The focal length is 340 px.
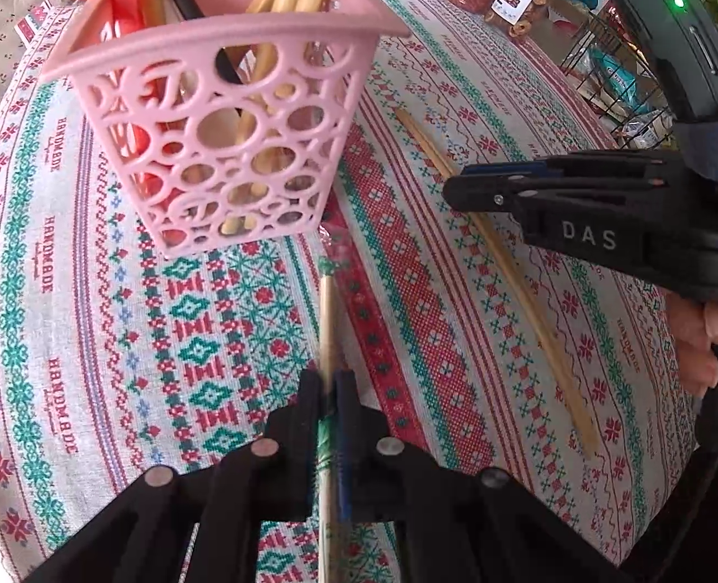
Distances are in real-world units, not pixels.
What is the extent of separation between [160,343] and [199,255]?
4.0 centimetres

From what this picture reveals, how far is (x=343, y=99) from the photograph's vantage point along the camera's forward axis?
79 millimetres

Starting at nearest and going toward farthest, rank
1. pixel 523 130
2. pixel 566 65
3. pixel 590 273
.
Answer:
pixel 590 273 → pixel 523 130 → pixel 566 65

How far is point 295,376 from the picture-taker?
0.411 feet

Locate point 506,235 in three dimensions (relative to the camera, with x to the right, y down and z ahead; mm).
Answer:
(83, -32, 178)

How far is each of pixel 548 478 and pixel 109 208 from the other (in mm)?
253

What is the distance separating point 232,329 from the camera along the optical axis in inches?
4.88

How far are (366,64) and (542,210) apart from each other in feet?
0.229

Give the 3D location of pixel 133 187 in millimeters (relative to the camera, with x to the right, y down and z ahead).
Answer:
(-63, -30, 78)

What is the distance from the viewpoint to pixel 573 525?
0.129 meters

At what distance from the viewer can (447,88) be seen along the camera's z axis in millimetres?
214

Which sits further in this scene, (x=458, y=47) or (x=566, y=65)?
(x=566, y=65)

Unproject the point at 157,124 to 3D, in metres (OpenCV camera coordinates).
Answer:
(-0.047, -0.041, 0.064)

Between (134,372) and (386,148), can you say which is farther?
(386,148)

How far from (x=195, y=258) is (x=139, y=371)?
52 millimetres

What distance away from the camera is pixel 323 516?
102 mm

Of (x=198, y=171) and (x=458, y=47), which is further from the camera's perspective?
(x=458, y=47)

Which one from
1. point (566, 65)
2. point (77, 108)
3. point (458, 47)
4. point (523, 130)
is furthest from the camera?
point (566, 65)

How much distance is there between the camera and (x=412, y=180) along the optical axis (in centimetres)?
17.2

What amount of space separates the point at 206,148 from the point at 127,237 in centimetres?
7.6

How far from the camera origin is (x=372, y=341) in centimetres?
13.8

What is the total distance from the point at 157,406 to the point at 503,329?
15.7 cm

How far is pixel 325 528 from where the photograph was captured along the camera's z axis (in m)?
0.100
